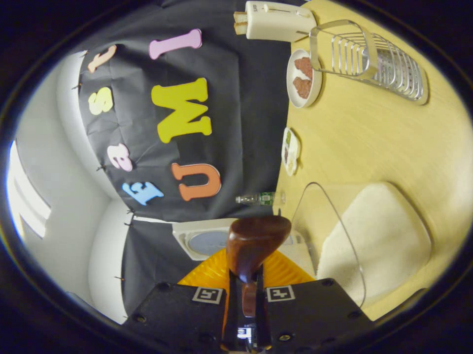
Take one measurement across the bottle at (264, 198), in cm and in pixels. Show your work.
Real span ~ 21.2 cm
Edges: (235, 198), (284, 198)
Span in pixels = 284 - 235 = 49 px
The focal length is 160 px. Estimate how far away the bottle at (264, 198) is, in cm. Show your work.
Distance from the camera = focal length * real span / span in pixels = 160 * 21.2 / 49 = 69.2 cm
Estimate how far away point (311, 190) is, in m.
0.423
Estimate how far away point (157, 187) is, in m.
1.012
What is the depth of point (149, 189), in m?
1.022
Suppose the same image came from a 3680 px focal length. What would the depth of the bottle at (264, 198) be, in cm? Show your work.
Distance from the camera = focal length * real span / span in pixels = 3680 * 21.2 / 49 = 1592.2 cm
